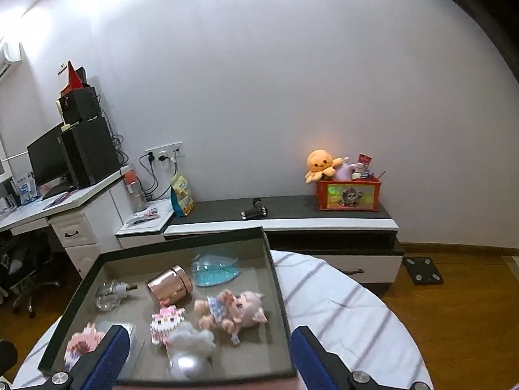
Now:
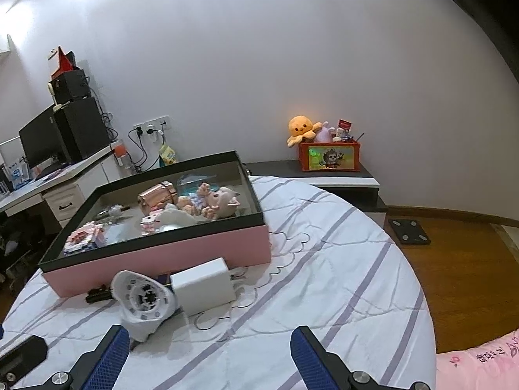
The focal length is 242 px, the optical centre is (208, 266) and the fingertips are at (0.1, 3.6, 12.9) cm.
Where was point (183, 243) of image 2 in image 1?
out of view
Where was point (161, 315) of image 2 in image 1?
out of view
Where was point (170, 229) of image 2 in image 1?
[186, 369]
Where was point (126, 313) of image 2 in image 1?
out of view
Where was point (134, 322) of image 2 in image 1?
out of view
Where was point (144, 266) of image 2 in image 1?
out of view
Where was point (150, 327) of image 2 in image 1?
out of view
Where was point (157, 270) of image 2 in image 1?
out of view
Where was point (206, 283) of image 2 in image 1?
out of view
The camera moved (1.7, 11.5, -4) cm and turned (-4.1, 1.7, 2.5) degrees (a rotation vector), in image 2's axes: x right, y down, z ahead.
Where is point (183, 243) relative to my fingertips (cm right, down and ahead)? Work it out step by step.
Match in image 1: out of view, so can't triangulate
Depth by eye ~ 23.2 cm
Right of the camera = (x - centre x) * depth / focal length = (183 - 208) * 23.2 / 242 = -2.4 cm
Down from the camera = (y - centre y) * depth / focal length = (243 - 266) * 23.2 / 242 = -2.2 cm
From the fingertips = (right, down, depth) - fingertips = (-2.4, -2.2, 23.2) - (0.1, 3.6, 12.9) = (-2.5, -5.8, 10.3) cm
Between the fingers? no
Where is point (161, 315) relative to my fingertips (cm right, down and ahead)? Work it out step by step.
Match in image 1: out of view, so can't triangulate
Depth by eye ~ 19.8 cm
Right of the camera = (x - centre x) * depth / focal length = (161 - 208) * 19.8 / 242 = -3.8 cm
Down from the camera = (y - centre y) * depth / focal length = (315 - 266) * 19.8 / 242 = 4.0 cm
From the fingertips = (right, down, depth) - fingertips = (-3.8, 4.0, 19.8) - (0.1, 3.6, 12.9) = (-3.9, 0.4, 6.9) cm
Between the fingers? no
